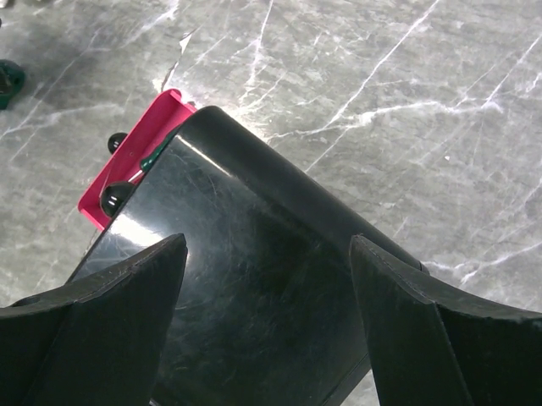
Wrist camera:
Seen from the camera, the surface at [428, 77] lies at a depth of 37 cm.
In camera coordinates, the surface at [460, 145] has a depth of 37 cm.
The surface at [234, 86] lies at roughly 39 cm from the camera.
